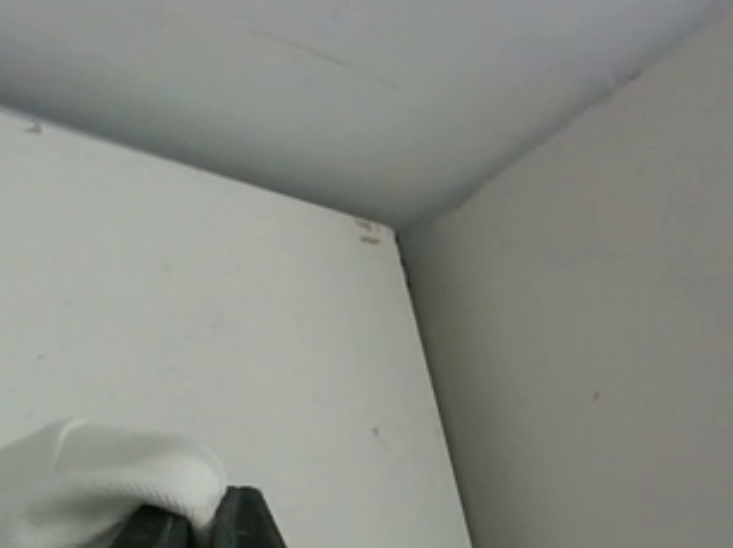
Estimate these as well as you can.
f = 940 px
Q1. What's the range from the camera to the t-shirt at (x=8, y=530), in m? Just the number.
A1. 0.186

Q2. Which of the two, pixel (x=535, y=271) or pixel (x=15, y=139), is further from the camera?
A2. pixel (x=535, y=271)

Q3. How much distance separates the camera from pixel (x=1, y=106), in m? Just the number.
A3. 0.800

Q4. what is distance of pixel (x=504, y=166) to the camera
[m] Just the number.
A4. 1.087

Q5. Checking: how far is pixel (x=350, y=494) from my camera right now, in m? Just the number.
A5. 0.841

Q6. Pixel (x=142, y=391) is how far from the camera, in m? Just the number.
A6. 0.722

